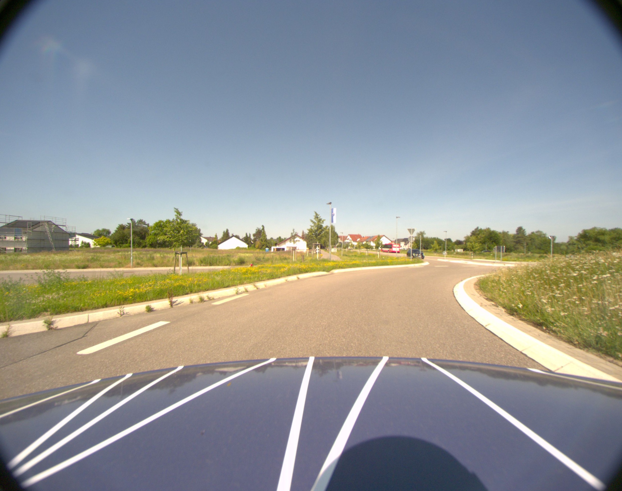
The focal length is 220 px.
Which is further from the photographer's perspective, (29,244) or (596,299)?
(29,244)

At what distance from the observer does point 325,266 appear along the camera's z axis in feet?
47.6

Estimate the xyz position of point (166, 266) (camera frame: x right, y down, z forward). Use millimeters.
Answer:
(-15496, 1972, 23211)

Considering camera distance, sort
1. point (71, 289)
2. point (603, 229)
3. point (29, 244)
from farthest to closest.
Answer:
1. point (603, 229)
2. point (29, 244)
3. point (71, 289)

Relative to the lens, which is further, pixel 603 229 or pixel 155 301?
pixel 603 229

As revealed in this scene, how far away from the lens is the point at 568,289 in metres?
5.09

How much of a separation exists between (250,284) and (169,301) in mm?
3434

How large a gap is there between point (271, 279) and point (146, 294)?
4.78 m

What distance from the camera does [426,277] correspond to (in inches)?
488

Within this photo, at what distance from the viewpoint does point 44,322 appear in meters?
4.53

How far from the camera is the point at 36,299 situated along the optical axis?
5.63m

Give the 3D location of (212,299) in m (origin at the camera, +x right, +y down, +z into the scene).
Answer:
(-3.12, 1.61, 6.79)

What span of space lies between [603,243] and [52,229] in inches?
6530

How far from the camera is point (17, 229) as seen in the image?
168ft

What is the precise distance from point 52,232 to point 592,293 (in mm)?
92604

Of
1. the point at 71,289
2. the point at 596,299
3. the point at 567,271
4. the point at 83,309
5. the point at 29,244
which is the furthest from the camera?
the point at 29,244

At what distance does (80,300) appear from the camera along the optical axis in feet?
18.7

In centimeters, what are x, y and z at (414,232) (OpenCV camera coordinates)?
(1022, -159, 2194)

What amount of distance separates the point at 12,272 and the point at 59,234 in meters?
59.4

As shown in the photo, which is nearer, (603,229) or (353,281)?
(353,281)

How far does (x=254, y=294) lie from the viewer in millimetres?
8052

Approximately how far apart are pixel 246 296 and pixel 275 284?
1.90 meters

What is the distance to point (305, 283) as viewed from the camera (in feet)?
34.3
